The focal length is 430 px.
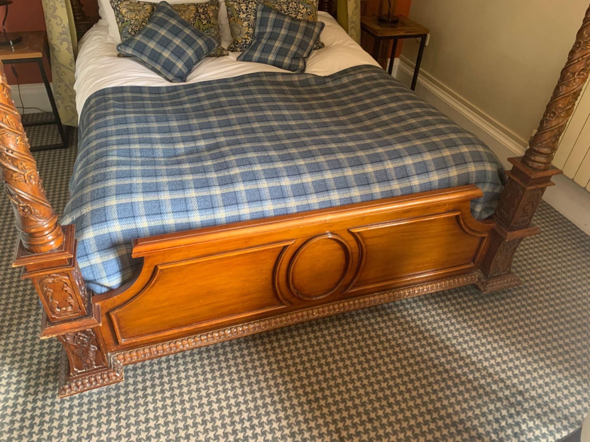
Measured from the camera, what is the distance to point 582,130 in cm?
208

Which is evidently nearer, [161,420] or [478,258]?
[161,420]

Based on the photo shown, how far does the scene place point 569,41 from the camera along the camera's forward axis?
2.10 m

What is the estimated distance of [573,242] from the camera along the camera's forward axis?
2164 millimetres

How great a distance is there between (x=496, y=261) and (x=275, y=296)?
94 centimetres

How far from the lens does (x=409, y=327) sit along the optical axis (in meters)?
1.70

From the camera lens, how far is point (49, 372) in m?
1.47

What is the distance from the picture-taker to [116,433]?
1.32 metres

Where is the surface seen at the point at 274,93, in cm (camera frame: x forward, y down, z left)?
(196, -58, 9)

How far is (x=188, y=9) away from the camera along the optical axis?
7.30ft

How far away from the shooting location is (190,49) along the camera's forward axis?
6.87 feet

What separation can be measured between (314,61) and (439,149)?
1.00m

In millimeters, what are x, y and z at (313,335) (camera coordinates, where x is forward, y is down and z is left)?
(1647, 438, -70)

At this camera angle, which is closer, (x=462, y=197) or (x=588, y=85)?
(x=462, y=197)

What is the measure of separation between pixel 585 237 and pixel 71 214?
2.33m

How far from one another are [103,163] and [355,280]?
3.19ft

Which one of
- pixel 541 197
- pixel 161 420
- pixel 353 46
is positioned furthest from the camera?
pixel 353 46

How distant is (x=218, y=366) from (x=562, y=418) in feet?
3.82

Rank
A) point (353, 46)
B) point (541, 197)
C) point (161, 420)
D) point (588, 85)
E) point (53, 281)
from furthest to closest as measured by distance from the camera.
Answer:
point (353, 46)
point (588, 85)
point (541, 197)
point (161, 420)
point (53, 281)

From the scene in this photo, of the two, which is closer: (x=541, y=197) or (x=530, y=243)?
(x=541, y=197)

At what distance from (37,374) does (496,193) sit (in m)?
1.78

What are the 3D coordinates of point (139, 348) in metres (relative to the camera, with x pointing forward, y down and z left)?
(1.45, 0.43, 0.52)

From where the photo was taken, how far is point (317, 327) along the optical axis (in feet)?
5.51
